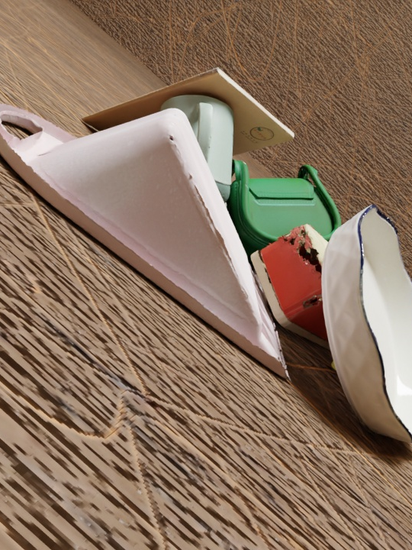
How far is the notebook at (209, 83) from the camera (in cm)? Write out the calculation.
Edges: (106, 108), (290, 139)
True size ≈ 22.0 cm
Size in the image = √((290 − 106)² + (139 − 108)²) = 187 px
Focal length ≈ 700 px
Distance = focal length × true size / size in the image = 700 × 22.0 / 187 = 82.4 cm
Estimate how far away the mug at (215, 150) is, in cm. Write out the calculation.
Edges: (164, 102), (229, 196)
True size ≈ 12.3 cm
Size in the image = √((229 − 164)² + (196 − 102)²) = 114 px
Distance = focal length × true size / size in the image = 700 × 12.3 / 114 = 75.5 cm
